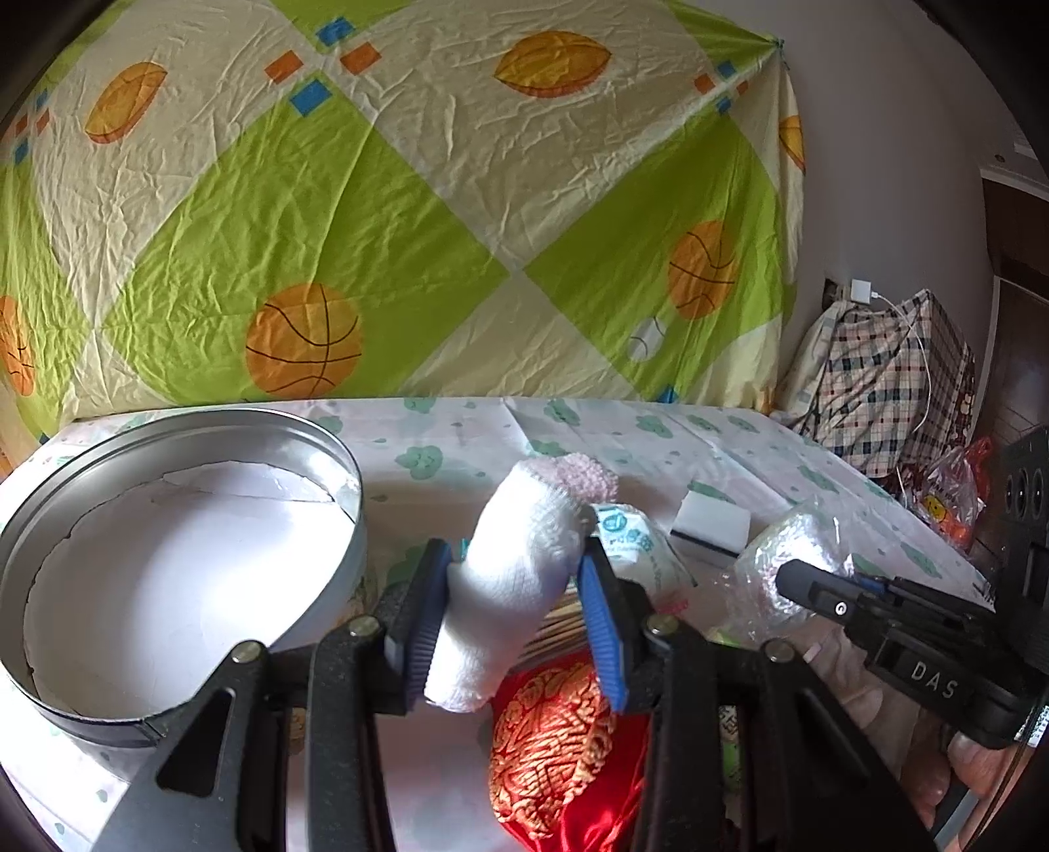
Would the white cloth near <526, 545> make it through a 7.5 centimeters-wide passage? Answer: Yes
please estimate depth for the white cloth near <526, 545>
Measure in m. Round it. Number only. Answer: 0.11
